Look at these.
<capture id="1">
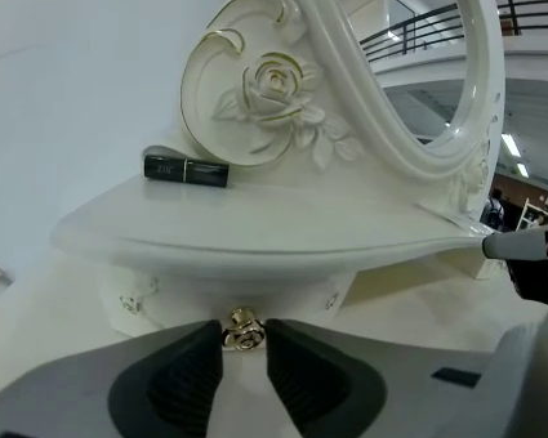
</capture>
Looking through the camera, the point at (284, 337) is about 7.9 cm away.
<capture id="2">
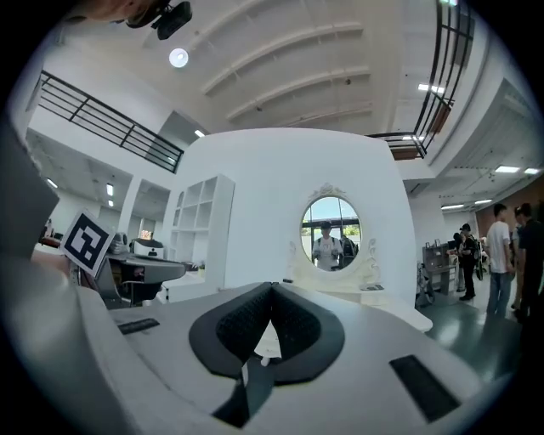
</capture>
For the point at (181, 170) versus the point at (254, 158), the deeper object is the point at (181, 170).
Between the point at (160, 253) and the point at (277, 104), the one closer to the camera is the point at (160, 253).
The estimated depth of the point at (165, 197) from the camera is 293.1 cm.
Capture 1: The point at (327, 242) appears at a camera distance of 9.6 cm.
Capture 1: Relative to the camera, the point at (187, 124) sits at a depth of 15.1 cm.
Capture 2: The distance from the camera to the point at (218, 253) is 121.6 cm.
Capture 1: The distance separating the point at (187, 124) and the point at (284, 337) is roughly 17.4 cm.
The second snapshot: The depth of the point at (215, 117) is 413.5 cm.
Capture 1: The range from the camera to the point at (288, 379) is 7.6 cm.
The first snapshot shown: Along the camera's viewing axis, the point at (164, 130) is 15.0 cm out.
